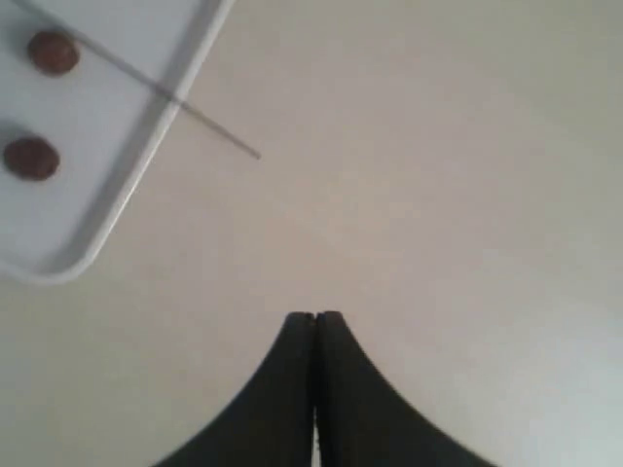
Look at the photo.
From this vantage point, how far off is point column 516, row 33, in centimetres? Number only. 33.9
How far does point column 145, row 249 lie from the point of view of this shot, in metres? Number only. 0.299
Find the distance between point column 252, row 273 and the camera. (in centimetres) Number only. 30.8
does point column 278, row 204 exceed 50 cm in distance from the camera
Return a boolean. False
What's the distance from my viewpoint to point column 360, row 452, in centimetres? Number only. 6.3
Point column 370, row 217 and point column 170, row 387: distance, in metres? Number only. 0.166
